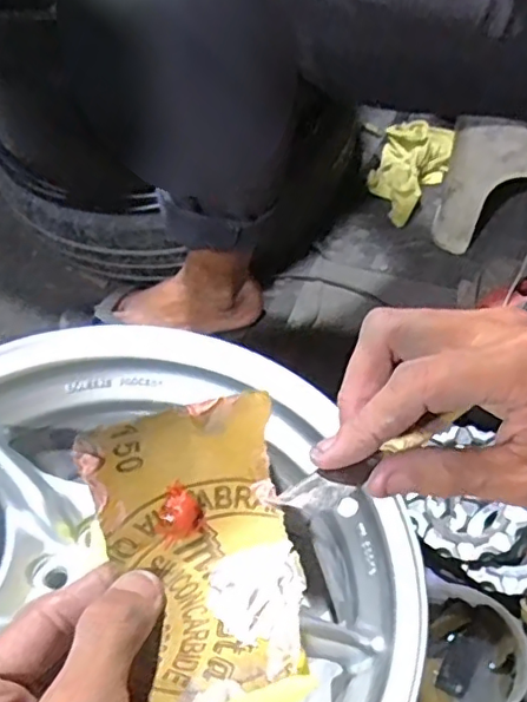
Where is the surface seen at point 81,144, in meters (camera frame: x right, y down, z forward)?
(-0.209, -0.230, 0.887)

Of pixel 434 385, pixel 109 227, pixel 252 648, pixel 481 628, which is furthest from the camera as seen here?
pixel 109 227

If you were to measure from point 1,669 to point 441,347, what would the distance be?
0.640 ft

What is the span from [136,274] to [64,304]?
0.11 metres

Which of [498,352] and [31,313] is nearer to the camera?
[498,352]

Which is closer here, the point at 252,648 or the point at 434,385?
the point at 252,648

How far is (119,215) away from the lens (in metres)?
0.93

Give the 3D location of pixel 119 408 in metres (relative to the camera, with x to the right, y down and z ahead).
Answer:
(-0.114, 0.051, 0.550)

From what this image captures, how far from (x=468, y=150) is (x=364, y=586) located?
2.024 ft

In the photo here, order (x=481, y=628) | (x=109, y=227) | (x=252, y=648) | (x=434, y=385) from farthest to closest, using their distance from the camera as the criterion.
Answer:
(x=109, y=227) → (x=481, y=628) → (x=434, y=385) → (x=252, y=648)

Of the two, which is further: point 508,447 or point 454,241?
point 454,241

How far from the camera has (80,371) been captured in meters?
0.54

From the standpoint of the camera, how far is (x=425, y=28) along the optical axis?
2.076 ft

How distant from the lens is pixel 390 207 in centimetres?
104.0

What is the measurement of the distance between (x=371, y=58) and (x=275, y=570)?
54.0 centimetres

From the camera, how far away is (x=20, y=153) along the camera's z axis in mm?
956

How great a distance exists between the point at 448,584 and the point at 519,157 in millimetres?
530

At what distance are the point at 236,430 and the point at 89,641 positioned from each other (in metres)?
0.09

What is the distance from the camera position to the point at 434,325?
0.27m

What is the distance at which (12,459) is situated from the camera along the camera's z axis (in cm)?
48.0

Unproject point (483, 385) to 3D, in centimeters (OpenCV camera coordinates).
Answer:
(8.3, 1.4, 24.4)

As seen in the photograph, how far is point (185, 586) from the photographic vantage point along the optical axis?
234 mm

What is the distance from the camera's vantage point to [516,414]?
25.8 centimetres
